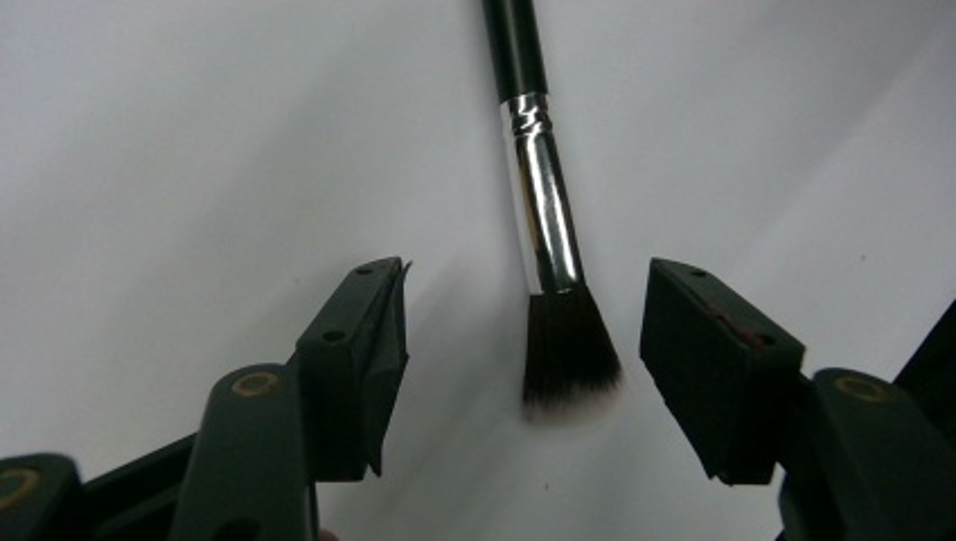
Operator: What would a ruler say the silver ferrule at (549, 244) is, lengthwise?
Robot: That's around 4.5 centimetres.
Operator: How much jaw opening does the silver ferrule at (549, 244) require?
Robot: Somewhere near 1.1 centimetres.
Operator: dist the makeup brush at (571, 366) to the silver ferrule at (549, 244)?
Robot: 2.9 centimetres
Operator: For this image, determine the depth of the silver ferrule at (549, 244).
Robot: It's 11.4 centimetres away.
